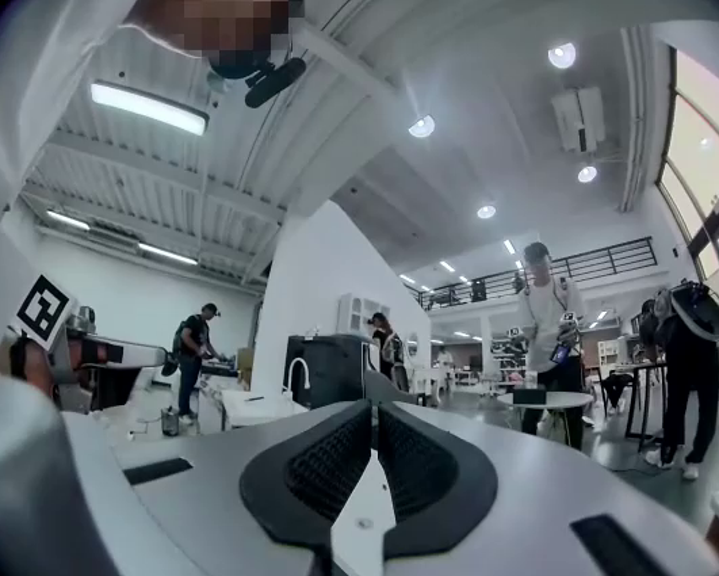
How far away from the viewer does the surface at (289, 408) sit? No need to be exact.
Roughly 1.2 metres from the viewpoint.
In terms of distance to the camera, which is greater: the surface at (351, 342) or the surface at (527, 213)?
Looks like the surface at (527, 213).
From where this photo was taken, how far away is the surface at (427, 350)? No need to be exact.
The depth is 4.6 metres.
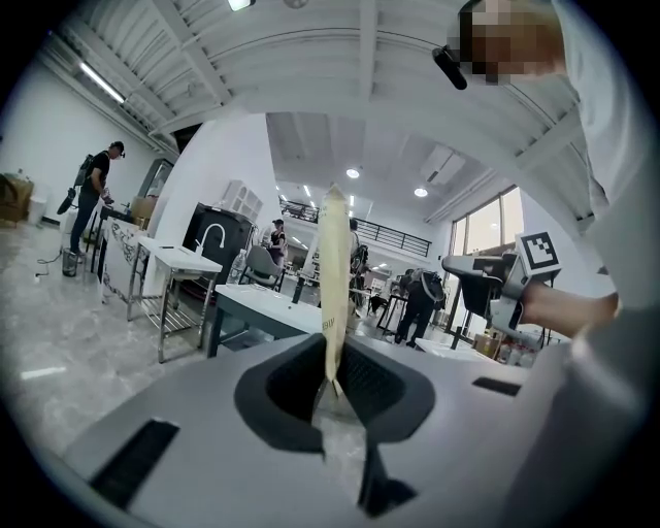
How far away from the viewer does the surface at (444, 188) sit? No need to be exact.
Roughly 5.2 metres from the viewpoint.
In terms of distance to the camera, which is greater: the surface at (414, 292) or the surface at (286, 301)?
Looks like the surface at (414, 292).
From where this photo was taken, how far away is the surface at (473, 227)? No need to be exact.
The depth is 4.5 metres.
